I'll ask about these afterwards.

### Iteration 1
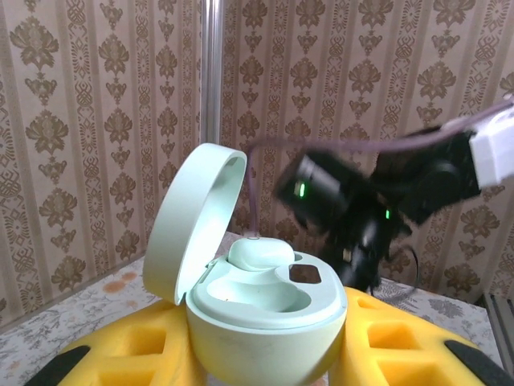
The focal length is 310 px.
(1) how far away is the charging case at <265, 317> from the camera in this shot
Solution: That's 61 mm.
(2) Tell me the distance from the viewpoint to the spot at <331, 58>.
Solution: Estimated at 703 mm.

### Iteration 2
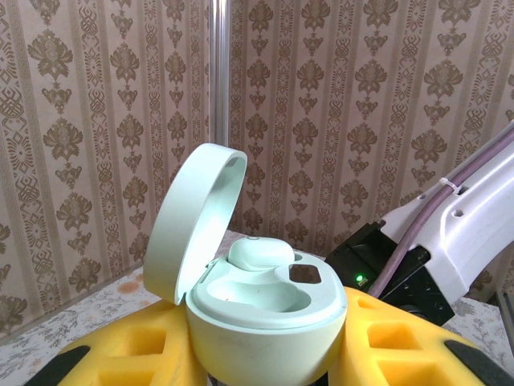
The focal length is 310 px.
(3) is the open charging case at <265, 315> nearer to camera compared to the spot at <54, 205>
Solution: Yes
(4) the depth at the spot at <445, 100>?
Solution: Depth: 628 mm.
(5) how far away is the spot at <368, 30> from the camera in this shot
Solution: That's 664 mm.
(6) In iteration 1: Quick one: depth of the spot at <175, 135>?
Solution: It's about 795 mm away.

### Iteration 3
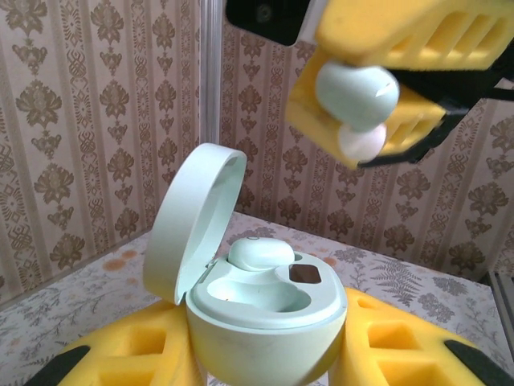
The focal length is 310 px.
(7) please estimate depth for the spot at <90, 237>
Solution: Its depth is about 633 mm.
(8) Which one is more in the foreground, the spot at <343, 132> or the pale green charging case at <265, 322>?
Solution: the pale green charging case at <265, 322>
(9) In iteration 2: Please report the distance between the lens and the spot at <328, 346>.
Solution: It's 65 mm away.
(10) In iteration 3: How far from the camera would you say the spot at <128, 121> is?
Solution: Roughly 654 mm from the viewpoint.
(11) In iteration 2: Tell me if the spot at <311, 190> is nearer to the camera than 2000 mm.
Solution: Yes
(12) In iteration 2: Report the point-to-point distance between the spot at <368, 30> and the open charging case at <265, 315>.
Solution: The distance is about 745 mm.
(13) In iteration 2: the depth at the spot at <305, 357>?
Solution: The spot at <305, 357> sits about 62 mm away.
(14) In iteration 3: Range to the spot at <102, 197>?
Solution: The depth is 639 mm.
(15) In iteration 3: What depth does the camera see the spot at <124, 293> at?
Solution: Approximately 529 mm.
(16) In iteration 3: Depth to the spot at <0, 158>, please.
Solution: It's about 464 mm away.
